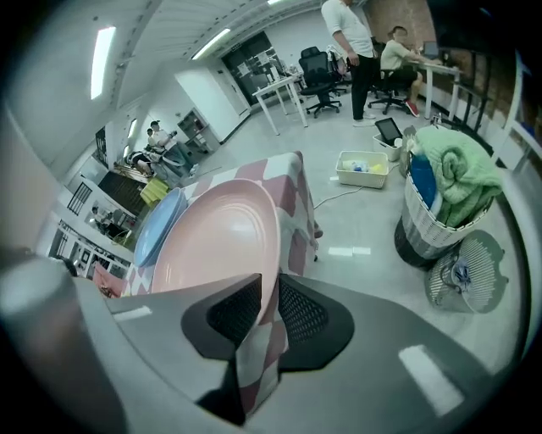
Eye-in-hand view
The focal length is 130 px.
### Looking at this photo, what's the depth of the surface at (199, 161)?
348.3 centimeters

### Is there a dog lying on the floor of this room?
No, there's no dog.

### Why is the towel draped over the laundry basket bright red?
The towel on the basket is actually green, not red.

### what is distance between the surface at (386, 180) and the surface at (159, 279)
130.3 centimeters

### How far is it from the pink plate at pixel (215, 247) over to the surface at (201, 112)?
410.9 centimeters

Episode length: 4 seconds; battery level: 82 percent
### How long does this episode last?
The episode lasts 4 seconds.

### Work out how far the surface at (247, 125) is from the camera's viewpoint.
343.3 centimeters

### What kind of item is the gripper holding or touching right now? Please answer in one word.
Plate

